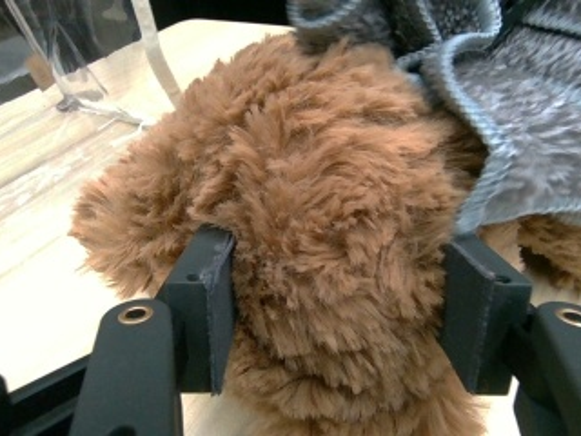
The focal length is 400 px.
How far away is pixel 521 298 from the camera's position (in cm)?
6.4

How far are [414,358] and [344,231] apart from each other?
1.25 inches

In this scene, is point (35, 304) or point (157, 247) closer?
point (157, 247)

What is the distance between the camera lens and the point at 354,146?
0.271ft

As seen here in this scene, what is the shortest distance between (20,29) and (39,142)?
105mm

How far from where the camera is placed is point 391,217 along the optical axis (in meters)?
0.080

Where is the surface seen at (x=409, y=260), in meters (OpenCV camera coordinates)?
(0.025, 0.009, 0.081)

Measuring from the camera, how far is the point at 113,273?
0.344 ft

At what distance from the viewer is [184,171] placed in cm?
9.3

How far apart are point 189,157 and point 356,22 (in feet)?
0.193

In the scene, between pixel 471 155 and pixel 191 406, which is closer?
pixel 471 155

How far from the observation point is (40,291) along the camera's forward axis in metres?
0.222

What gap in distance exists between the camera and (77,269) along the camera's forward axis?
9.10 inches

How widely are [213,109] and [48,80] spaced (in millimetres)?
371

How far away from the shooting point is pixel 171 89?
0.896ft

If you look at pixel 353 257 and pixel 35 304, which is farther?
pixel 35 304

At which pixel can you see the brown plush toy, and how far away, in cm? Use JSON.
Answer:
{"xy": [309, 182], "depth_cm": 8.2}

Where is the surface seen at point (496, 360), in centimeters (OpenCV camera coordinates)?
(3.6, 2.5, 6.8)
